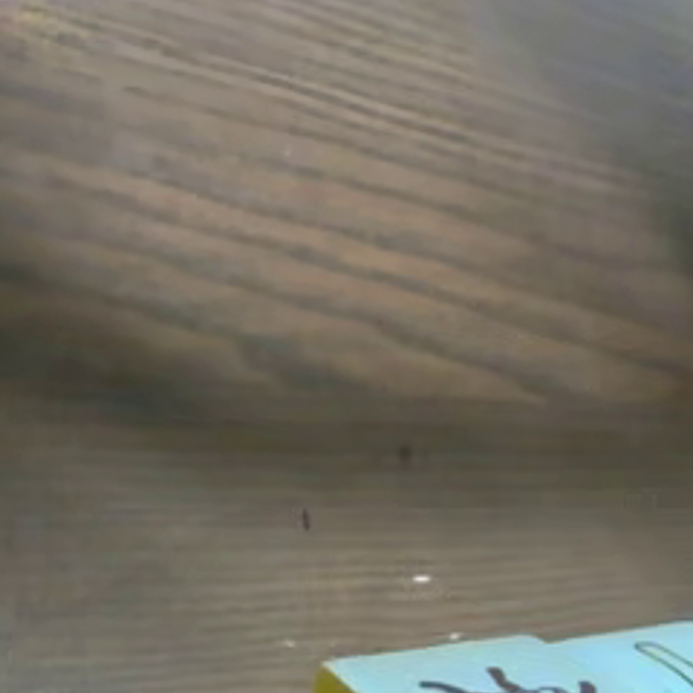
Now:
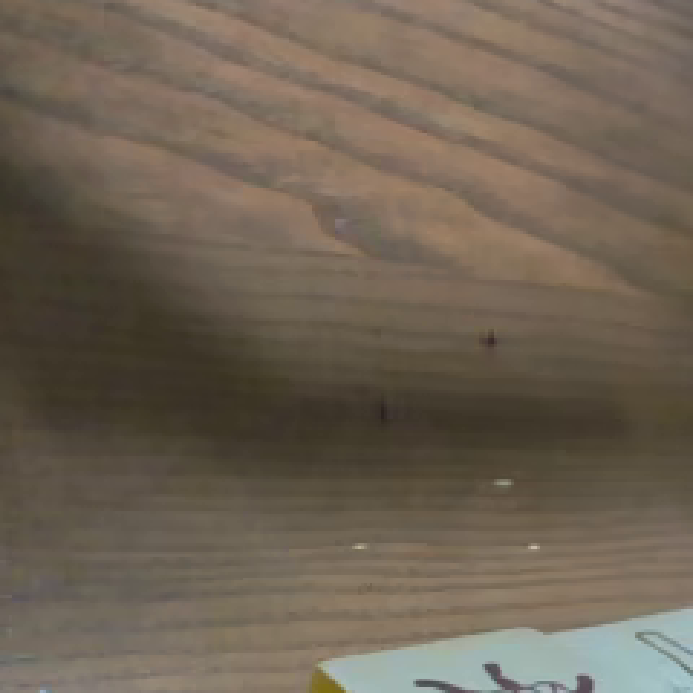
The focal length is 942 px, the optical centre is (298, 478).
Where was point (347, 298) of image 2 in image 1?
[271, 421]
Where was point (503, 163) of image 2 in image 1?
[410, 293]
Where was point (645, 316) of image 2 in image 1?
[548, 420]
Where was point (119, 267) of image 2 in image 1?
[65, 405]
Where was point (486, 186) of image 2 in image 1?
[395, 315]
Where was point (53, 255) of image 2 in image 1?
[6, 399]
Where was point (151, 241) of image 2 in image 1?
[93, 381]
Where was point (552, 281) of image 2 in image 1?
[460, 395]
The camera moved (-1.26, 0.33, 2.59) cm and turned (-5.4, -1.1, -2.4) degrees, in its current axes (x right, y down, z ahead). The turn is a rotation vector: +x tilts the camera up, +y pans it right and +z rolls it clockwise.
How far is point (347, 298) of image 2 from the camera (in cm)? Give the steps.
Same point in image 1: (271, 421)
Lens distortion: small
With the camera's turn undone = (271, 421) rotated by (5.4, 1.1, 2.4) degrees = (293, 330)
Shift in x = 293 - 347 = -54 px
Pixels from centre = 293 - 298 = -5 px
Depth = (focal length * move right - pixels from centre * move ahead) / shift = (942 * (-1.26) - (-5) * 2.59) / (-54) = (-1186.92 - (-12.95)) / (-54) = -1173.97 / (-54) = 21.7 cm
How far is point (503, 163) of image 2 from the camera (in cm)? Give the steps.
Same point in image 1: (410, 293)
Lens distortion: small
With the camera's turn undone = (410, 293) rotated by (5.4, 1.1, 2.4) degrees = (441, 204)
Shift in x = 441 - 503 = -62 px
Pixels from centre = 441 - 298 = 143 px
Depth = (focal length * move right - pixels from centre * move ahead) / shift = (942 * (-1.26) - 143 * 2.59) / (-62) = (-1186.92 - 370.37) / (-62) = -1557.29 / (-62) = 25.1 cm
